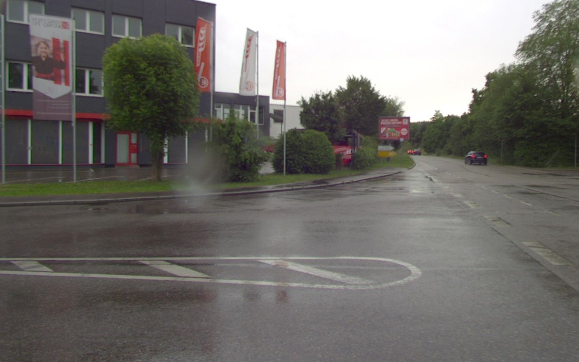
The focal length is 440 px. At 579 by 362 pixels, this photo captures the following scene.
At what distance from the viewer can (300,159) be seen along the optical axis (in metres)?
25.2

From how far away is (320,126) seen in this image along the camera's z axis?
27.8 meters

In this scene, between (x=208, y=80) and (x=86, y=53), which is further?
(x=86, y=53)

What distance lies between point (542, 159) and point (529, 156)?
1.19 meters

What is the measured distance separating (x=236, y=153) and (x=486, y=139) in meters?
41.2

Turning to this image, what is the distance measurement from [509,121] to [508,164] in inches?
257

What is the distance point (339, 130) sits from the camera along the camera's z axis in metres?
28.5

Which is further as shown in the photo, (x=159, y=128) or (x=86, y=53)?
(x=86, y=53)

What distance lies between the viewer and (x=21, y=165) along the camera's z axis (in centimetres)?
2814

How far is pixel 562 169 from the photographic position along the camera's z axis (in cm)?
3840

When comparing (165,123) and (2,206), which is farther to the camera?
(165,123)

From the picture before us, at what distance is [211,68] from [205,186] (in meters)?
5.35

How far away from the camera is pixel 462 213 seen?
1031 centimetres

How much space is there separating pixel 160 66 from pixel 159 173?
14.4ft

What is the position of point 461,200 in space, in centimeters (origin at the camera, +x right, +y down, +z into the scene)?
(516, 58, 1293)

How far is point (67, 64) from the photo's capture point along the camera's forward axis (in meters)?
18.5

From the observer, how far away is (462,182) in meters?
22.1

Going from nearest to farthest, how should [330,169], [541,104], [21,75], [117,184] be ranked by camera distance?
[117,184] → [330,169] → [21,75] → [541,104]

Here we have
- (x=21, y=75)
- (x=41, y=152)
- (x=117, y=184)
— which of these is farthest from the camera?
(x=21, y=75)

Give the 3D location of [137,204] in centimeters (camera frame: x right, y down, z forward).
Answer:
(-450, 66, 1375)

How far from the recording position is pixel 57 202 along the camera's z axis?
43.1 ft

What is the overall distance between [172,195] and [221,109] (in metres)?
42.4

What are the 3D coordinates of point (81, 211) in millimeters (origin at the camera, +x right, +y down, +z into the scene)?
(-5365, 748, 12087)
